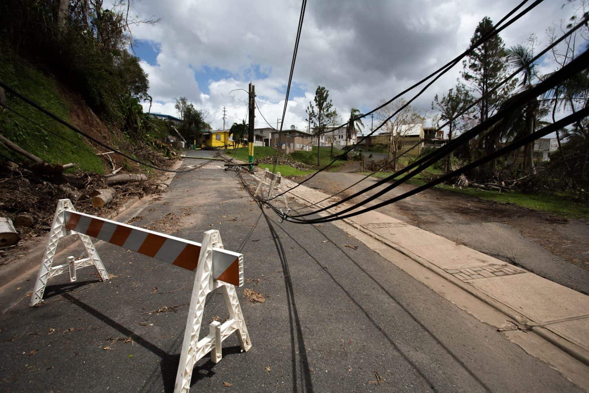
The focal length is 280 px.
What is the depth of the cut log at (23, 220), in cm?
498.8
